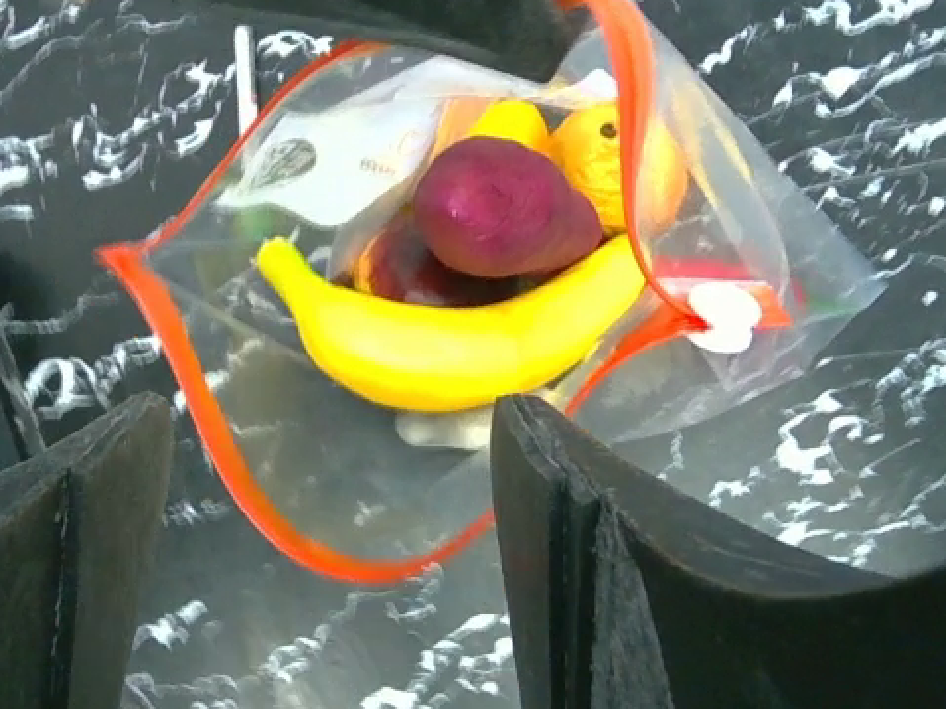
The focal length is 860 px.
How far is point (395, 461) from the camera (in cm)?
40.2
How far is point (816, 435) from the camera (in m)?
0.38
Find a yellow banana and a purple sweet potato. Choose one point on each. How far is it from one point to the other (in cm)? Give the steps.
Yellow banana: pixel (419, 356), depth ≈ 30.1 cm
Purple sweet potato: pixel (506, 222), depth ≈ 29.7 cm
Offset across the image ≈ 5.5 cm
Depth offset = 30.1 - 29.7 = 0.4 cm
Total distance = √(offset across the image² + depth offset²) = √(5.5² + 0.4²) = 5.5 cm
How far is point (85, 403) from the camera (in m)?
0.43
